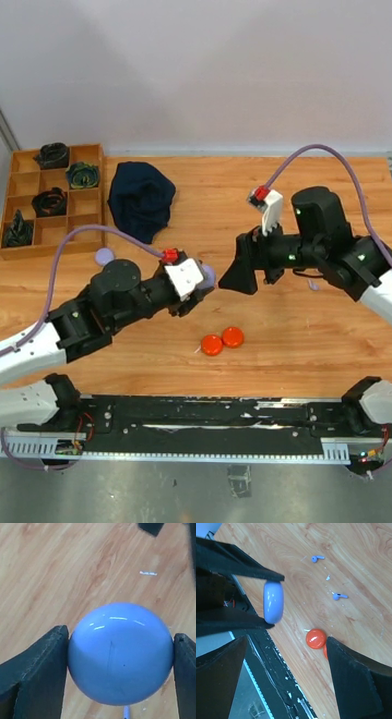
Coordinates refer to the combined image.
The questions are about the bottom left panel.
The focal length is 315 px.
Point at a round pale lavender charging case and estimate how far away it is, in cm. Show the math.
Location: (120, 651)
Opposite edges: (68, 653), (173, 653)
Apparent size = 173 - 68 = 105 px
True size ≈ 4.5 cm
Distance from the camera = focal length * true size / apparent size = 315 * 4.5 / 105 = 13.5 cm
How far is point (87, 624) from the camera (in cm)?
13.5
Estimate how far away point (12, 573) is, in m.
0.527
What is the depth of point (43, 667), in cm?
10.2
